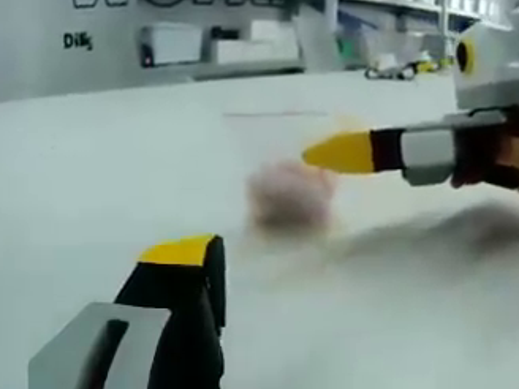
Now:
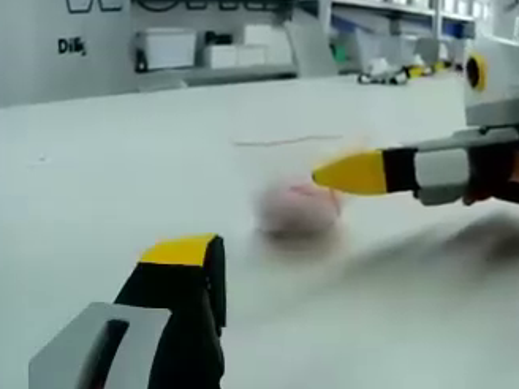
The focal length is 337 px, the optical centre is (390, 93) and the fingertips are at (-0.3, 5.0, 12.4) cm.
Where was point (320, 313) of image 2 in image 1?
[313, 295]
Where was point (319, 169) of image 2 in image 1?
[309, 149]
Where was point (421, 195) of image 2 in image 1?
[409, 175]
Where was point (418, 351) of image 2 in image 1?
[410, 335]
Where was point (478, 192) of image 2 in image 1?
[467, 175]
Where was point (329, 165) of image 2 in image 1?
[318, 144]
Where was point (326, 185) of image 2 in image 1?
[316, 165]
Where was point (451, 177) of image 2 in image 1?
[437, 157]
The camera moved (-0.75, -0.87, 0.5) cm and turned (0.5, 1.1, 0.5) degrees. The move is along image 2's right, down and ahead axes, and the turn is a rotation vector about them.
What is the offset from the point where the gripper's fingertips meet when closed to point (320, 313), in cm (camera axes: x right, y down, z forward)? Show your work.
Same point in image 1: (313, 295)
Lens distortion: too large to triangulate
Depth: about 16.7 cm
Right of the camera: about -4.2 cm
Down from the camera: about 13.2 cm
From the fingertips = (right, down, depth) - fingertips = (-4.2, 13.2, 16.7) - (-0.3, 5.0, 12.4) = (-3.9, 8.2, 4.3) cm
Between the fingers? no
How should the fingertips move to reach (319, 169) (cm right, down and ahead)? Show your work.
Same point in image 1: (309, 149)
Lens distortion: too large to triangulate
Depth: about 21.1 cm
Right of the camera: about -4.6 cm
Down from the camera: about 4.9 cm
From the fingertips = (right, down, depth) - fingertips = (-4.6, 4.9, 21.1) - (-0.3, 5.0, 12.4) = (-4.3, -0.1, 8.7) cm
Between the fingers? no
